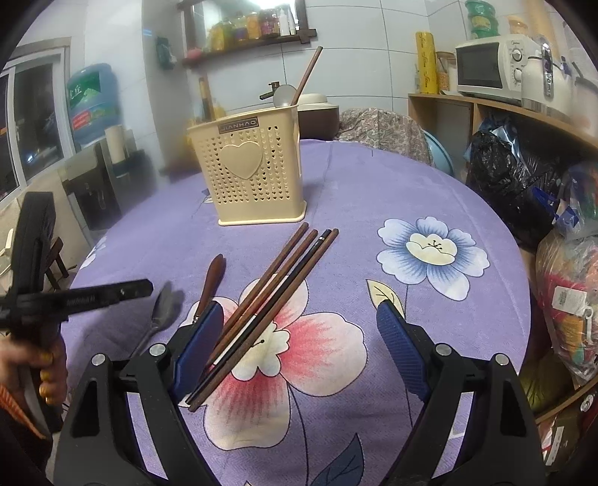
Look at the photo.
If you measured straight from the spot at x=485, y=313 to the spot at x=337, y=297 with a ruler, what would you get? Answer: My estimate is 146mm.
What's the camera depth reading for the spot at x=337, y=297? Answer: The depth is 202mm.
Camera-to-spot at x=183, y=119 range? Answer: Approximately 1049mm.
Which is nearer to the camera, would you say: the spot at x=485, y=313 or the spot at x=133, y=379? Answer: I'd say the spot at x=133, y=379.
How far away does the spot at x=301, y=138 sit from the point where this was shot? Answer: 802mm.
Could you tell me how far apart the spot at x=474, y=266 and the spot at x=133, y=379 really are? Answer: roughly 292mm
From this vantage point, how far off is the spot at x=311, y=242? Answer: 272mm or so.
Compute the depth of the spot at x=474, y=266 in camera coordinates. Answer: The camera is 199mm from the spot at x=474, y=266.
